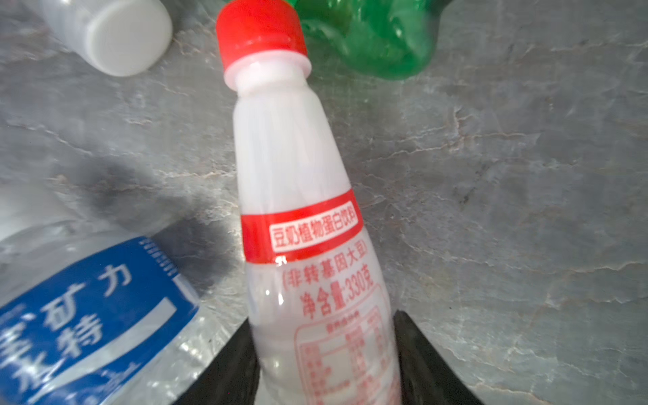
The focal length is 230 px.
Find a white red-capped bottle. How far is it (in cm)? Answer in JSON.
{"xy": [318, 298], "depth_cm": 6.4}
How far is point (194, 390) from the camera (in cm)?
6.0
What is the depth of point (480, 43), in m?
0.12
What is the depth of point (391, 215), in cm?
13.7
